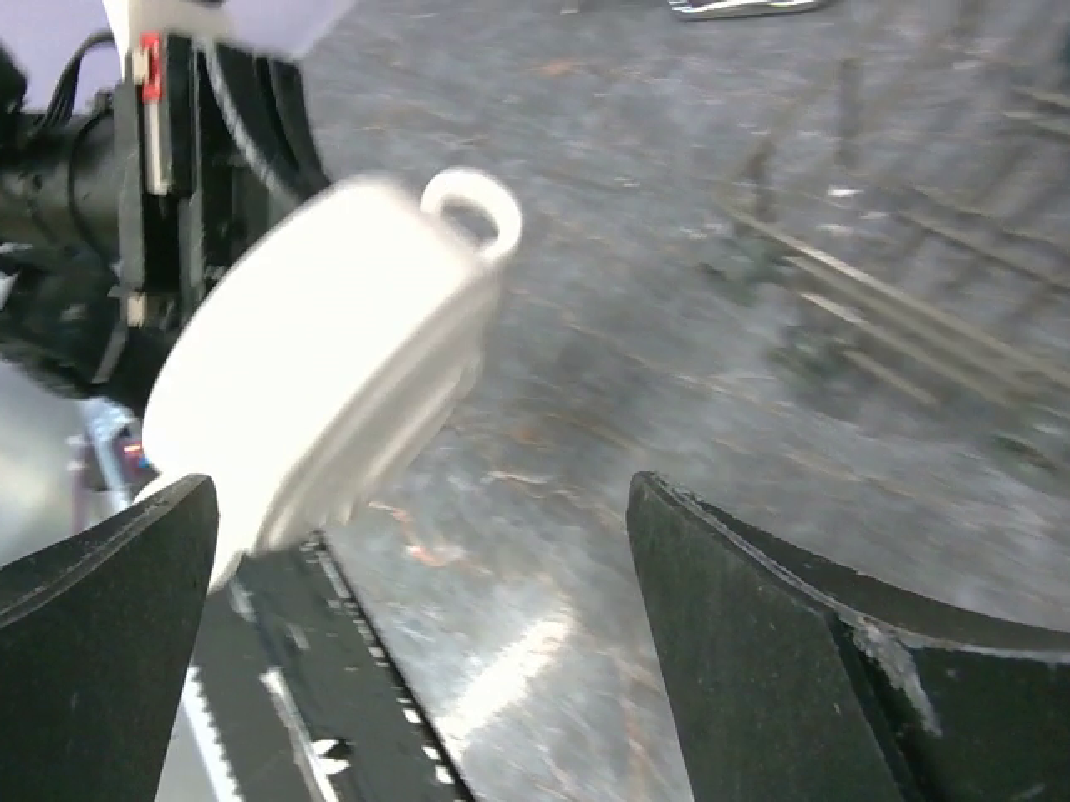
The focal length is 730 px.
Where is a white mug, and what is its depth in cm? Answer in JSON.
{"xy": [321, 368], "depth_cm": 16.3}
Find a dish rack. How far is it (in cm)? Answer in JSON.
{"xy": [927, 199], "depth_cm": 36.1}
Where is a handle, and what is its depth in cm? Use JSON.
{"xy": [460, 187], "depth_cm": 22.5}
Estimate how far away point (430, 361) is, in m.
0.18
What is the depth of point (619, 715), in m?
0.33
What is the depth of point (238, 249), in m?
0.26
